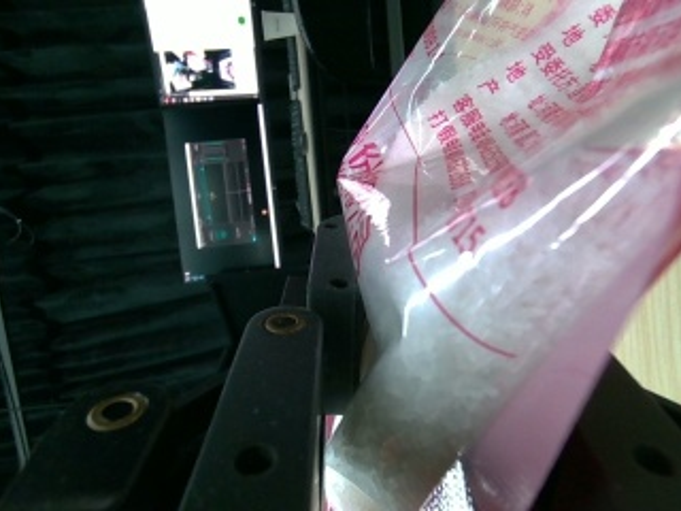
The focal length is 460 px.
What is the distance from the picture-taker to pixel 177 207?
1.795m

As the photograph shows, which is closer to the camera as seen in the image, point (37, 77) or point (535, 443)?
point (535, 443)

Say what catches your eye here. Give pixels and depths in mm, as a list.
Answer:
- bag (528, 213): 59 mm

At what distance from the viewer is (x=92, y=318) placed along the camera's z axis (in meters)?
2.178

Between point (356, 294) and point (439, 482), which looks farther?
point (356, 294)

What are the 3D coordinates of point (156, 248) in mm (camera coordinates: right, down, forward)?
(-835, -34, 2143)

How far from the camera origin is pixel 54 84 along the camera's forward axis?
2027 mm

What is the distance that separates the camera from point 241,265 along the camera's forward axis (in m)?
1.830

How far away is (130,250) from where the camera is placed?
2140 millimetres

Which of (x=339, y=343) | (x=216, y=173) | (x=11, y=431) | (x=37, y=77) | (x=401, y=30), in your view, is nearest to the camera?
(x=339, y=343)

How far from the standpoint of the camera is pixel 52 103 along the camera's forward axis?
6.681 ft

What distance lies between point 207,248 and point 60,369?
1.044 meters

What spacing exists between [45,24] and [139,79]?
42.9 centimetres

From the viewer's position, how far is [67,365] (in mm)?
2203

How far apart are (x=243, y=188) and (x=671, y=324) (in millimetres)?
1653

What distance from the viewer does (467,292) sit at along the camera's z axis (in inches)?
2.54

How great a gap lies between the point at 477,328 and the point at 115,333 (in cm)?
240.5

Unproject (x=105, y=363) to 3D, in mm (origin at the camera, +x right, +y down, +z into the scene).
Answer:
(-1099, 504, 2208)
